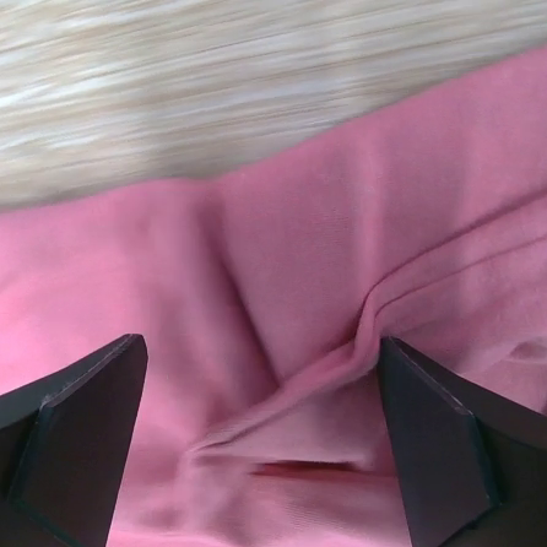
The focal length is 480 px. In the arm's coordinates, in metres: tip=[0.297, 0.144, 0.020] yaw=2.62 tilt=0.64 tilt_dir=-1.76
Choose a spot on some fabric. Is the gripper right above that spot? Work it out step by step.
Fabric: pixel (474, 221)
Spot straight below the gripper: (263, 342)
Offset right in the image ≈ 0.059 m
Offset up in the image ≈ 0.041 m
Image right, in the arm's axes = (cos(yaw), sin(yaw)) = (cos(2.62), sin(2.62)) = (-0.867, 0.498)
Image up, in the arm's axes = (-sin(yaw), cos(yaw)) = (-0.498, -0.867)
Move = offset right × image right + offset up × image up = 0.059 × (-0.867, 0.498) + 0.041 × (-0.498, -0.867) = (-0.072, -0.006) m
New position = tip + move = (0.297, 0.144) + (-0.072, -0.006) = (0.225, 0.138) m
Distance to move = √((-0.072)² + (-0.006)²) = 0.072 m
Lined up (within 0.02 m)? 0.072 ≥ 0.02, so no
